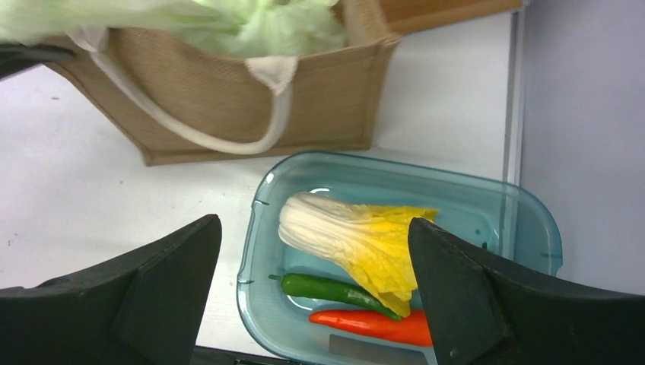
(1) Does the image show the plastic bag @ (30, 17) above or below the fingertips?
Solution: above
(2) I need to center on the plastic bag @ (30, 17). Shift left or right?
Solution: left
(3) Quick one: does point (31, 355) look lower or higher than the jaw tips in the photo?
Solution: lower
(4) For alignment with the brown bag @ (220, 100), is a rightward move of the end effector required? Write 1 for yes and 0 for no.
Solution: 0
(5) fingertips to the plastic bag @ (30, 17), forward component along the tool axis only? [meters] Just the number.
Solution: 0.174
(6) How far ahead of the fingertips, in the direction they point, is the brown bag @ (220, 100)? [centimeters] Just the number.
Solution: 19.1
